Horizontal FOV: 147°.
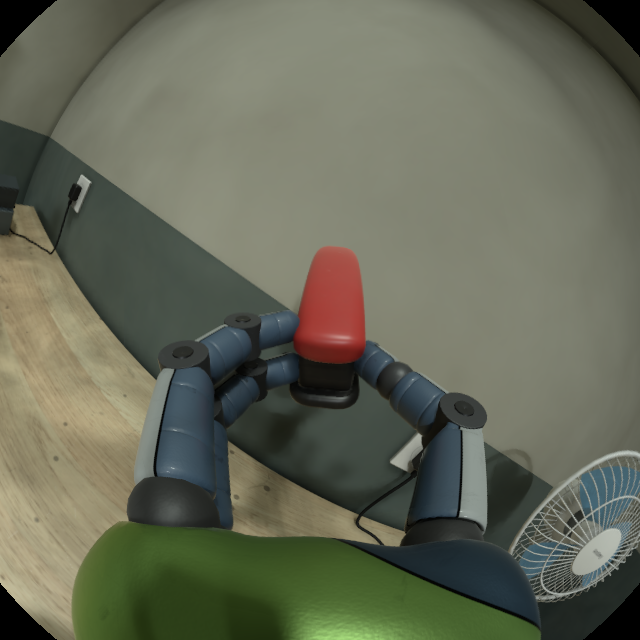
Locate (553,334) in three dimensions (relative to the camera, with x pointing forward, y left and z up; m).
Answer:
(0.289, -0.392, -0.024)

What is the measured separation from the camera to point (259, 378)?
0.11 m

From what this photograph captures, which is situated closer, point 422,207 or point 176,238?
point 422,207

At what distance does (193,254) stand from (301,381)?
316 mm

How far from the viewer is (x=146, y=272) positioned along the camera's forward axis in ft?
1.17

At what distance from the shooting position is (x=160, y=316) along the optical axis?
0.36 m

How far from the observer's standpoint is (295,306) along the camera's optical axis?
335mm

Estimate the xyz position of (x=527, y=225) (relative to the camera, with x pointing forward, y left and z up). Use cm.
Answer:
(27.5, -32.4, 14.8)

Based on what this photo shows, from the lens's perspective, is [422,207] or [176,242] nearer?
[422,207]

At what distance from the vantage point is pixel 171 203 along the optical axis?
339 millimetres

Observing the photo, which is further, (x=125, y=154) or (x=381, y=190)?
(x=125, y=154)

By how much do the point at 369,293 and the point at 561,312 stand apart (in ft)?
1.14

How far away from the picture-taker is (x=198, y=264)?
0.34m

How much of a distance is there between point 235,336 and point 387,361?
0.211 feet

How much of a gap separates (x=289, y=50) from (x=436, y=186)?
1.307 feet

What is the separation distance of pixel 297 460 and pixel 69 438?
13.61 inches

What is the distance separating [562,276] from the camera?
10.81 inches

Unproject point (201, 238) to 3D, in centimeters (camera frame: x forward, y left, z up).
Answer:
(34.0, 18.2, 12.5)

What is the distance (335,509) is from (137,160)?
2.531 ft

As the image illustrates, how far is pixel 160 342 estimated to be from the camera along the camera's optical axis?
370 millimetres

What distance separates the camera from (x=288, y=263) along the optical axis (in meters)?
0.33
